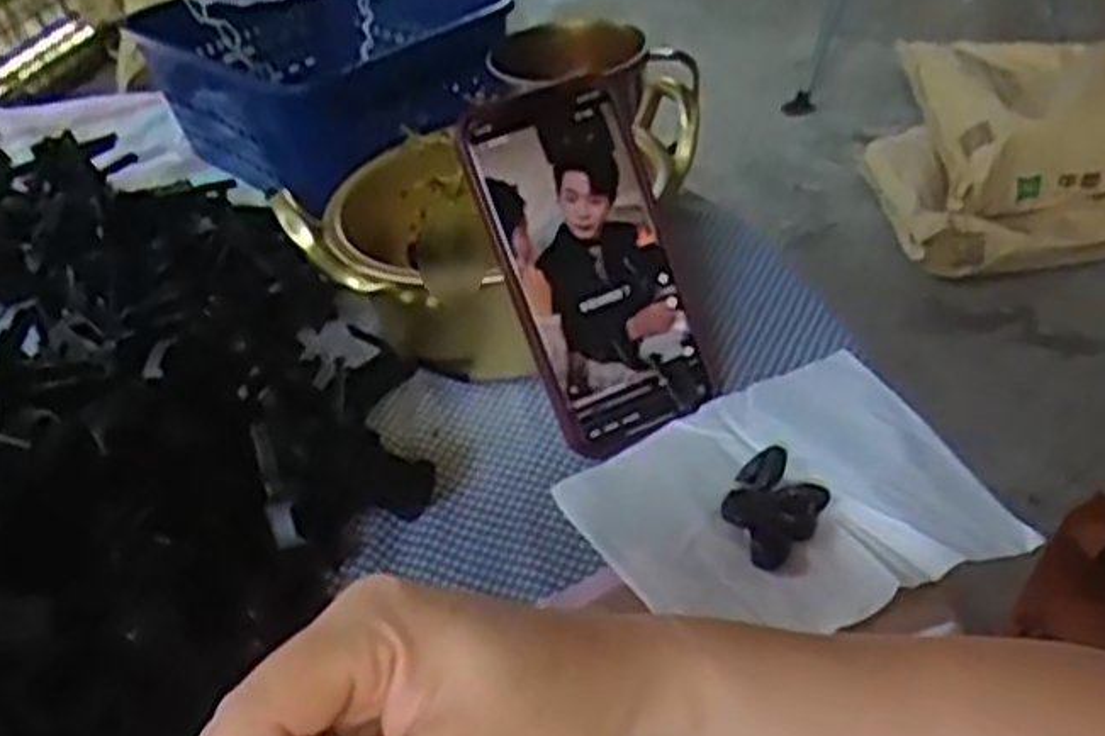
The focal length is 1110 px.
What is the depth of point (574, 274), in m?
0.48
